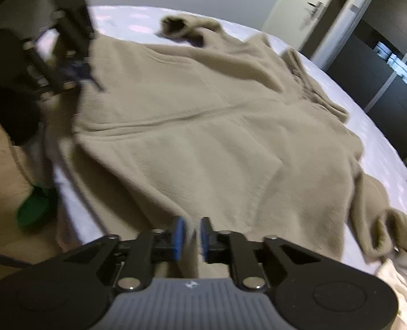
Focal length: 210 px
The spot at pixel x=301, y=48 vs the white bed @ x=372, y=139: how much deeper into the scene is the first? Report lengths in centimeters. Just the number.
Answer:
109.0
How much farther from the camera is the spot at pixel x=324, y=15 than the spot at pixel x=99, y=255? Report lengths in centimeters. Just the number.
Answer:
150.5
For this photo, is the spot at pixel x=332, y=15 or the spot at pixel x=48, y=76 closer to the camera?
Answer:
spot at pixel x=48, y=76
